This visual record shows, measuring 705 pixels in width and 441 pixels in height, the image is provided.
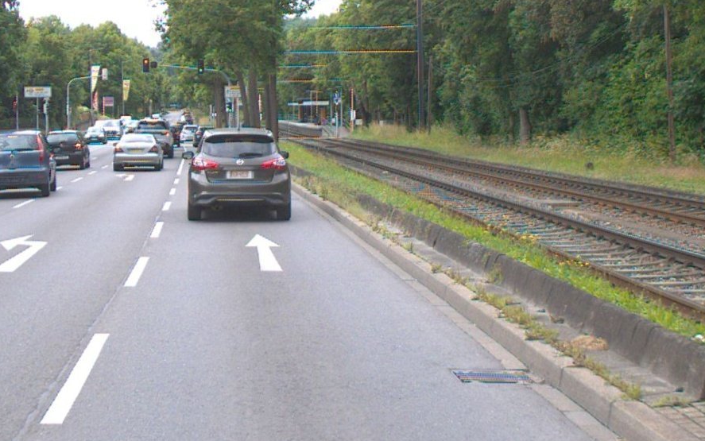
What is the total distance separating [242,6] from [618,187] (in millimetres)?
36445

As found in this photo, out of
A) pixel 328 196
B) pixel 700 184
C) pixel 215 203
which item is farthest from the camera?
pixel 700 184

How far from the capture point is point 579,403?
7.56 metres

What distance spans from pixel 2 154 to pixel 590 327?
2126 cm

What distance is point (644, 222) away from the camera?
72.3ft

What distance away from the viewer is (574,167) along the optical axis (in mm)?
40922

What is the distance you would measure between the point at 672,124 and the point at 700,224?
17.9 metres

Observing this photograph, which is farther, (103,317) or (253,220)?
(253,220)

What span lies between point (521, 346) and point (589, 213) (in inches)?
614

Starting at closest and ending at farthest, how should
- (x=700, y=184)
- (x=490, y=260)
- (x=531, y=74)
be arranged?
(x=490, y=260) → (x=700, y=184) → (x=531, y=74)

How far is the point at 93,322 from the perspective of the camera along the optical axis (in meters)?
10.3

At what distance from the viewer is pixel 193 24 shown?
65007 mm

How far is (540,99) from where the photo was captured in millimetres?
57264

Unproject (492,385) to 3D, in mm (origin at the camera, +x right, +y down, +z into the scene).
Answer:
(843, 953, 7972)

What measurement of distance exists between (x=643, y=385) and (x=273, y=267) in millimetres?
7817

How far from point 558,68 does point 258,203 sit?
3572cm

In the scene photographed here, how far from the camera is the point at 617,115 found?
149 feet

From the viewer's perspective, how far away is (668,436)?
20.7 feet

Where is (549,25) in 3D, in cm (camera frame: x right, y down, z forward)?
(807, -761, 5289)

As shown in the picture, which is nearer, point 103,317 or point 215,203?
point 103,317

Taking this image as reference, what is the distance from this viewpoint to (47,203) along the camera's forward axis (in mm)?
26765

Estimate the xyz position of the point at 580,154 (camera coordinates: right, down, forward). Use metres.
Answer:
(7.82, -2.19, 44.82)
